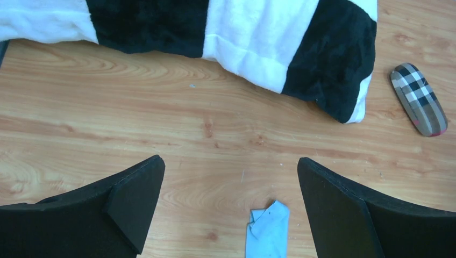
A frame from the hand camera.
Query: Compute the lateral displacement of the light blue cloth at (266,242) from the center of the fingertips.
Result: right: 2.2 inches
Query: Distance from the jaw tips to the light blue cloth along the approach axis?
Result: 0.8 inches
